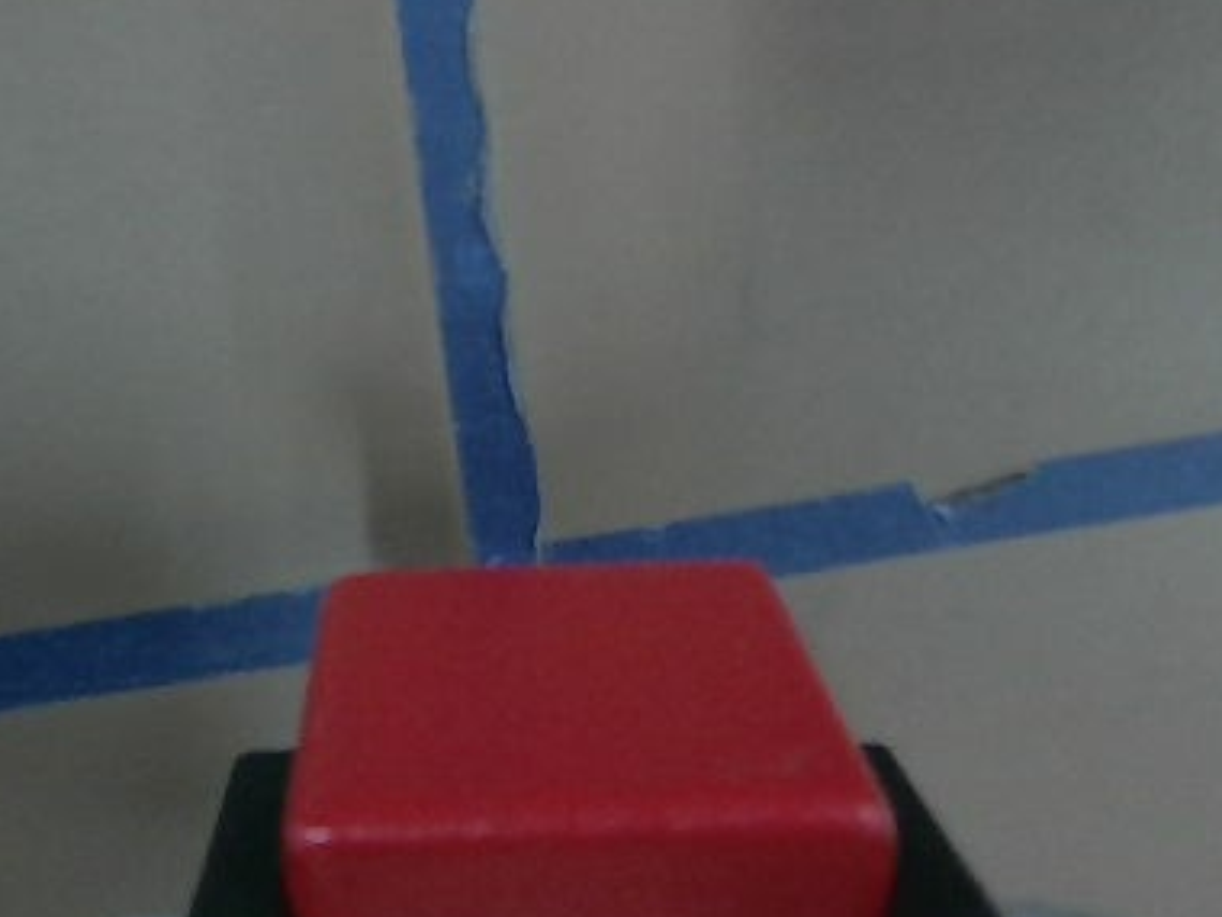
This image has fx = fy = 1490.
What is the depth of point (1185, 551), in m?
0.201
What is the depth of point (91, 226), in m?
0.184
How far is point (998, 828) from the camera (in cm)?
20.4
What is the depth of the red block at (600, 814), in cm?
12.5
